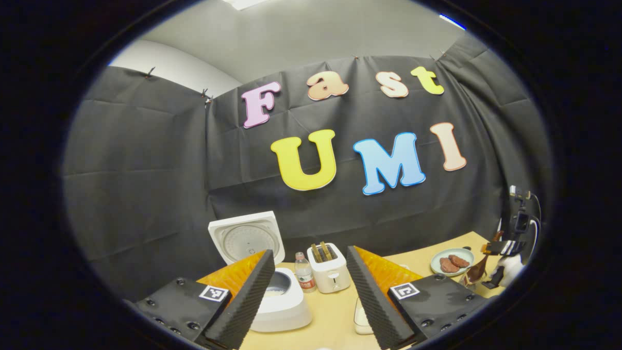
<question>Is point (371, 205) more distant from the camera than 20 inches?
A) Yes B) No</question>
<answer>A</answer>
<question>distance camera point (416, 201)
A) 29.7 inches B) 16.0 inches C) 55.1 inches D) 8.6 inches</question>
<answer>A</answer>
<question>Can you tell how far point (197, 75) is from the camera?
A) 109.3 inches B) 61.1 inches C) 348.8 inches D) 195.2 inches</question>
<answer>B</answer>
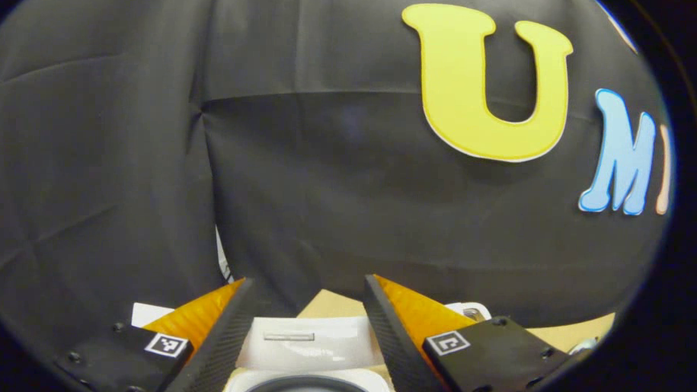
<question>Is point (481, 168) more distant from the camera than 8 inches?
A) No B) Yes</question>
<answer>B</answer>
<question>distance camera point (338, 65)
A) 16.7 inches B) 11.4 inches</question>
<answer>A</answer>
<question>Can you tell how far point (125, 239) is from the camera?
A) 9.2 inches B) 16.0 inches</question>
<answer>B</answer>
